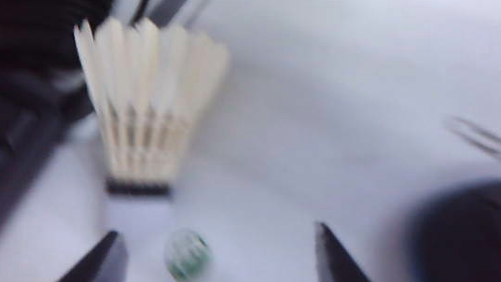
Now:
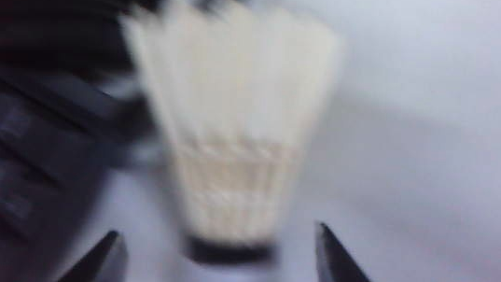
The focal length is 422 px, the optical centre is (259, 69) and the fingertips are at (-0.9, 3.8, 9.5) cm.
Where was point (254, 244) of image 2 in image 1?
[152, 184]
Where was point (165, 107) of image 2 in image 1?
[95, 89]
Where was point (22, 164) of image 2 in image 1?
out of view
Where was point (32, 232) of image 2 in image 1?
out of view
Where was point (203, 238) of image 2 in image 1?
[116, 180]
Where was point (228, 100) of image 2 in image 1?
[140, 85]
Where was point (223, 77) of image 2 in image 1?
[138, 70]
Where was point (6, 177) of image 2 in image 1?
out of view
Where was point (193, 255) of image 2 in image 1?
[109, 192]
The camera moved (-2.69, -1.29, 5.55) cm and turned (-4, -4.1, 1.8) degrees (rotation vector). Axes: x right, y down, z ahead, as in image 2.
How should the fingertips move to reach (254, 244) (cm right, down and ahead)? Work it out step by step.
Same point in image 1: (152, 184)
Lens distortion: small
Corrected for the turn = (152, 184) rotated by (4, 4.1, -1.8) degrees = (188, 154)
Disparity in y = 154 - 244 = -90 px
Pixels from centre = 154 - 69 = 85 px
Depth = (focal length · move down - pixels from centre · move ahead) / disparity = (422 · (-1.29) - 85 · 5.55) / (-90) = (-544.38 - 471.75) / (-90) = -1016.13 / (-90) = 11.3 cm
Right of the camera = (x - centre x) · depth / focal length = (254 - 259) · 11.3 / 422 = -0.1 cm
Down from the camera = (y - centre y) · depth / focal length = (244 - 69) · 11.3 / 422 = 4.7 cm
From the fingertips = (right, down, depth) - fingertips = (-0.1, 4.7, 11.3) - (-0.9, 3.8, 9.5) = (0.8, 0.9, 1.8) cm
Would closing now pinch that exact spot? maybe
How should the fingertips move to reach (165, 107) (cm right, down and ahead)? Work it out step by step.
Same point in image 1: (95, 89)
Lens distortion: small
Corrected for the turn = (95, 89) rotated by (4, 4.1, -1.8) degrees = (129, 64)
Disparity in y = 64 - 107 = -43 px
Pixels from centre = 64 - 69 = -5 px
Depth = (focal length · move down - pixels from centre · move ahead) / disparity = (422 · (-1.29) - (-5) · 5.55) / (-43) = (-544.38 - (-27.75)) / (-43) = -516.63 / (-43) = 12.0 cm
Right of the camera = (x - centre x) · depth / focal length = (165 - 259) · 12.0 / 422 = -2.7 cm
Down from the camera = (y - centre y) · depth / focal length = (107 - 69) · 12.0 / 422 = 1.1 cm
From the fingertips = (right, down, depth) - fingertips = (-2.7, 1.1, 12.0) - (-0.9, 3.8, 9.5) = (-1.8, -2.7, 2.5) cm
Would closing now pinch that exact spot? no
